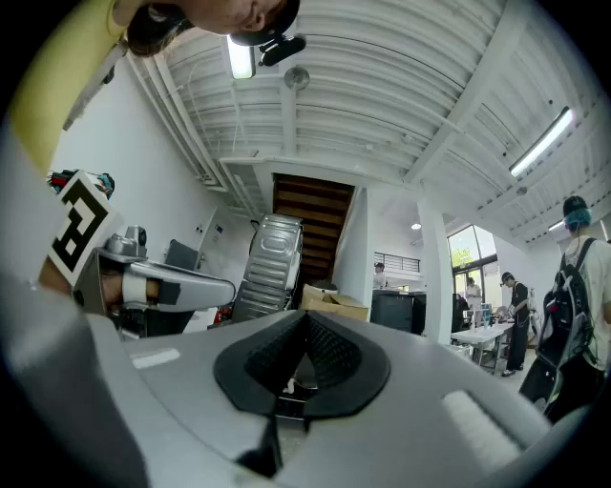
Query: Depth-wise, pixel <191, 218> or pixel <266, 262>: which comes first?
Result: I'd say pixel <266, 262>.
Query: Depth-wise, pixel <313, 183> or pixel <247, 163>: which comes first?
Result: I'd say pixel <247, 163>.
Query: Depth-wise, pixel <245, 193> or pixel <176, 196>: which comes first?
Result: I'd say pixel <176, 196>.
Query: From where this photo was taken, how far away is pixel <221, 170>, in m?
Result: Estimated at 1.98 meters.
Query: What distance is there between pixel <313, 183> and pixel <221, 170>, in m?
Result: Roughly 1.51 meters in a straight line.
